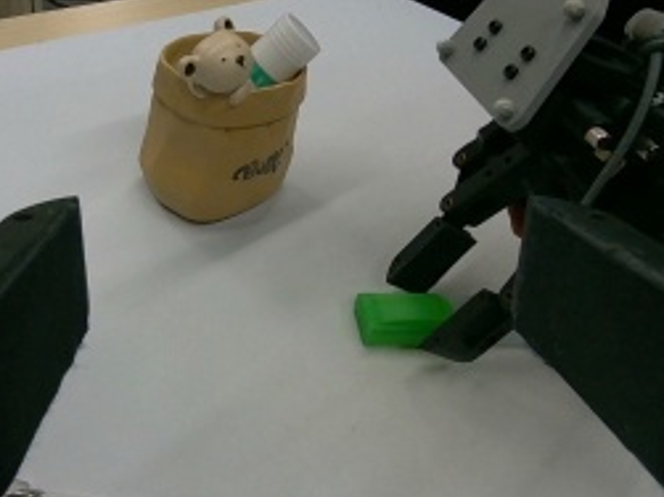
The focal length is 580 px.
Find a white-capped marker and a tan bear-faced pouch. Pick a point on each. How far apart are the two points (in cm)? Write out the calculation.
White-capped marker: pixel (279, 48), depth: about 28.4 cm
Tan bear-faced pouch: pixel (218, 136), depth: about 27.1 cm
Offset across the image: about 5.3 cm
Depth offset = 28.4 - 27.1 = 1.3 cm
Total distance = sqrt(offset across the image^2 + depth offset^2) = sqrt(5.3^2 + 1.3^2) = 5.5 cm
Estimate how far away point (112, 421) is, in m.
0.212
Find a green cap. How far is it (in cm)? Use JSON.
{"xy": [398, 315], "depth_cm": 25.4}
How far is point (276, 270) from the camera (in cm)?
28.6
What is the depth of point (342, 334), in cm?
26.0
